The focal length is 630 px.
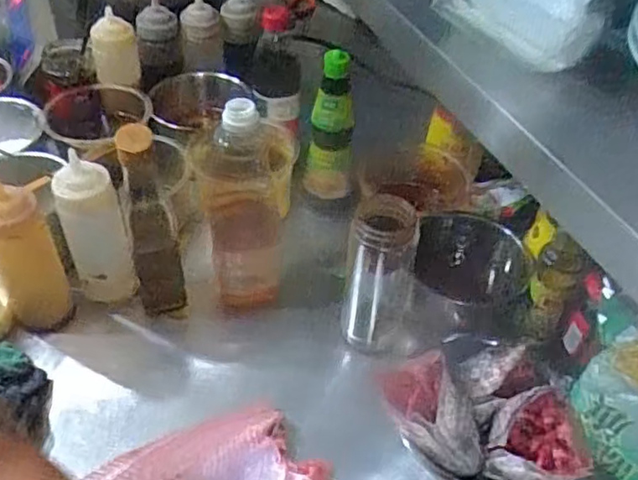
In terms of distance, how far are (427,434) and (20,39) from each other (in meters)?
0.872

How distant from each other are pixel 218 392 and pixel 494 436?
29.9cm

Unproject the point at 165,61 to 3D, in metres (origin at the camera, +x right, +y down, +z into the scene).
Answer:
(-0.227, -0.264, 0.931)

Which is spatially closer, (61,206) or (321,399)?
(61,206)

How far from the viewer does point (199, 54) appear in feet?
3.161

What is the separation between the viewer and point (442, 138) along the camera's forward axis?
817 mm

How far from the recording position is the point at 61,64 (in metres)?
0.902

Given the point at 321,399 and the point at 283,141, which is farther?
the point at 283,141

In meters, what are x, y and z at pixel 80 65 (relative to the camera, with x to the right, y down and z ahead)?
(-0.343, -0.250, 0.903)

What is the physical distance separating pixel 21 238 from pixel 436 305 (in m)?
0.415

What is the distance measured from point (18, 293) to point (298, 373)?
0.996ft

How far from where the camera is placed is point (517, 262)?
0.681 meters

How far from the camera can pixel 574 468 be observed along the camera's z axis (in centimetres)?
52.7

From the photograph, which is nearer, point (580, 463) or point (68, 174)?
point (580, 463)

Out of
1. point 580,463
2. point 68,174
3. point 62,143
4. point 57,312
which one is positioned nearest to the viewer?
point 580,463

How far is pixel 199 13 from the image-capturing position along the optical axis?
92.0 cm

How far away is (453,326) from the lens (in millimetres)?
682

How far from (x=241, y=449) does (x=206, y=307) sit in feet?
0.662

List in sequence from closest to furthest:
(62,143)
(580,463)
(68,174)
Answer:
(580,463) → (68,174) → (62,143)

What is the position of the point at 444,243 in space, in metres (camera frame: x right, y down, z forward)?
(0.147, 0.004, 0.740)

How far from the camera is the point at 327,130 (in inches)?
30.72

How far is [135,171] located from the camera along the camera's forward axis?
604mm

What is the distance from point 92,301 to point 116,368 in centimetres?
8.4
